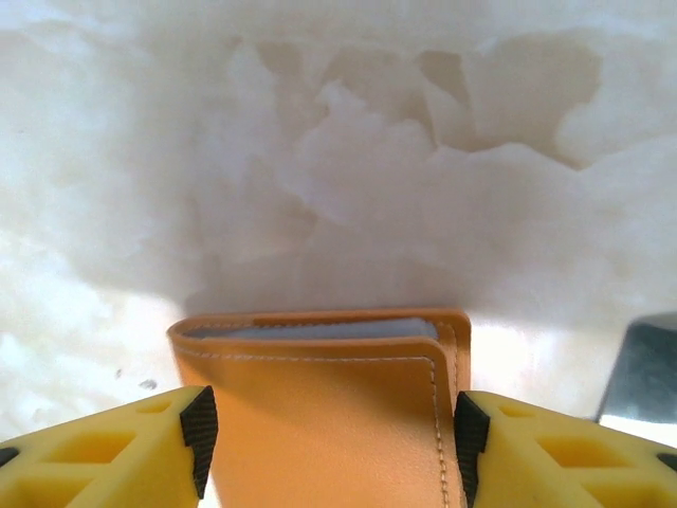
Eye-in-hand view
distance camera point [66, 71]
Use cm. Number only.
9.8

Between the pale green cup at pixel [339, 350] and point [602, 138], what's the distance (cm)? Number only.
not in the image

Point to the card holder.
[323, 407]

